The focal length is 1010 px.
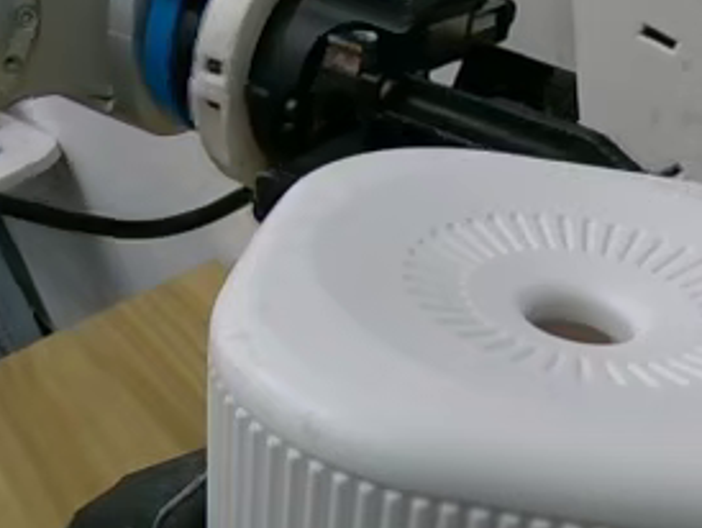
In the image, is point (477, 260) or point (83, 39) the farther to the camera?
point (83, 39)

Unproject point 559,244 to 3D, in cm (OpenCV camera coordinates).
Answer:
(1.9, -0.2, 8.9)

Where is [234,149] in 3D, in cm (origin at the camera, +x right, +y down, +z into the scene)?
(-2.7, -2.7, 24.4)

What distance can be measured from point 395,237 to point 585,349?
0.021 meters

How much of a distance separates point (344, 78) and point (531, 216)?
0.138 m

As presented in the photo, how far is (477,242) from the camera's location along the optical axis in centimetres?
8.7

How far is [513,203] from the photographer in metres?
0.095

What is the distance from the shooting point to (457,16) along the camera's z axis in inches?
9.30

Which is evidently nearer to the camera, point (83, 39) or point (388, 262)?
point (388, 262)

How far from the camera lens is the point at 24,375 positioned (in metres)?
0.654

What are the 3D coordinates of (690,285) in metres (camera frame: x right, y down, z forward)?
(0.029, 0.002, 0.084)

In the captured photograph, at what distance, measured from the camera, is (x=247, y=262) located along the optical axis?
3.13 inches

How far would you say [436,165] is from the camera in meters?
0.100

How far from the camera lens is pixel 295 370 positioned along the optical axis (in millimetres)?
65

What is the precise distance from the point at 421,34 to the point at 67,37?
0.098 meters

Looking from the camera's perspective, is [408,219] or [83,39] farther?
[83,39]

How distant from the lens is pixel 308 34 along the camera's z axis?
0.228 metres

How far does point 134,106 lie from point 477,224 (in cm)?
20.3

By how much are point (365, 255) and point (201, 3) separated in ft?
0.627

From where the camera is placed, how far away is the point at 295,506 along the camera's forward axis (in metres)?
0.065
